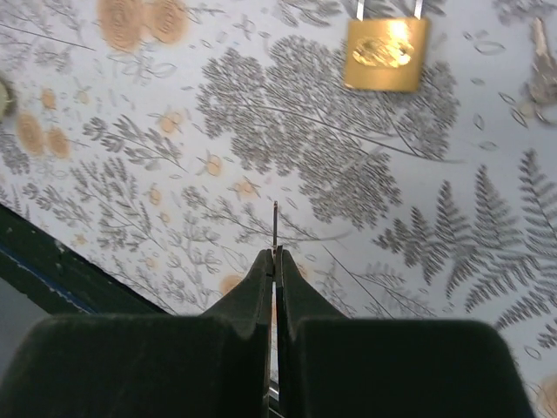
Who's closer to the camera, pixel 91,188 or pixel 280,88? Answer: pixel 280,88
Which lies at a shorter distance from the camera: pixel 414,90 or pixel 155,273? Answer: pixel 414,90
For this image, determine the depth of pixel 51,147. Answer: approximately 31.7cm
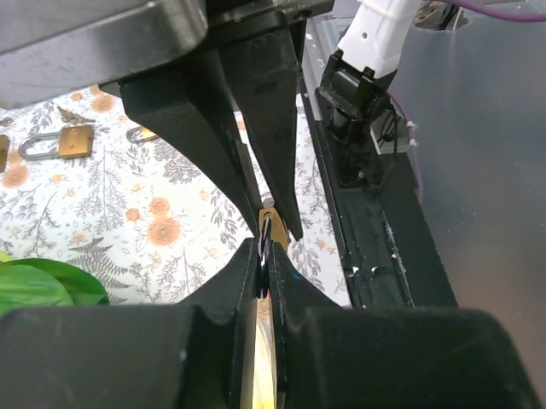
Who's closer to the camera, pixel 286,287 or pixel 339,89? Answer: pixel 286,287
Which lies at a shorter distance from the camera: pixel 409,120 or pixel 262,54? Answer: pixel 262,54
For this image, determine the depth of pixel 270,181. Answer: approximately 15.5cm
